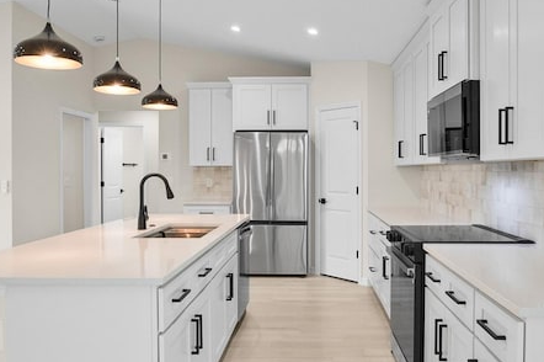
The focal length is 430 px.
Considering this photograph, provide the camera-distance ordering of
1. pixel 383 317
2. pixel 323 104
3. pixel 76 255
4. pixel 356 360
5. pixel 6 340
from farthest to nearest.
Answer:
pixel 323 104 > pixel 383 317 > pixel 356 360 > pixel 76 255 > pixel 6 340

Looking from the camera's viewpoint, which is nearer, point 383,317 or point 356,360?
point 356,360

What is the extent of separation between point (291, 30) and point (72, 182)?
4.05 metres

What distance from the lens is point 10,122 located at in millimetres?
4836

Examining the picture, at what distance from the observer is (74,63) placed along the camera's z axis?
7.63 ft

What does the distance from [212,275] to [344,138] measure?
10.2 ft

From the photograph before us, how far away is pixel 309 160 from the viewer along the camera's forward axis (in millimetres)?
5434

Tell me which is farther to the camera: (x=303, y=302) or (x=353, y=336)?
(x=303, y=302)

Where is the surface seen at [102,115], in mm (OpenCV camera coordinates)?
(-2688, -1057, 7107)

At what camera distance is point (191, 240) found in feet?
8.69

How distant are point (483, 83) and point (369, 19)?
69.7 inches

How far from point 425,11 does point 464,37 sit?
1048 millimetres

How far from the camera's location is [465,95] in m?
2.40

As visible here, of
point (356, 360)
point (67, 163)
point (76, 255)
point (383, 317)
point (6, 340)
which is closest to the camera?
point (6, 340)

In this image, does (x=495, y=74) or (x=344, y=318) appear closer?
(x=495, y=74)

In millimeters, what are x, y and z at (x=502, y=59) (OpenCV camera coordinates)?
(1150, -604, 2072)

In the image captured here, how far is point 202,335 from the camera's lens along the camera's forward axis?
2.39m

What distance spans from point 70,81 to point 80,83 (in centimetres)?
27

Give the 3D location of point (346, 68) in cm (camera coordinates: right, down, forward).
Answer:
(93, -139, 528)

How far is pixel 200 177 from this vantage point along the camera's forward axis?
652 centimetres

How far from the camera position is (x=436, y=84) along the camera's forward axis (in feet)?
10.2

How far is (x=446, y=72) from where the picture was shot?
112 inches

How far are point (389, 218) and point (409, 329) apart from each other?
1290mm
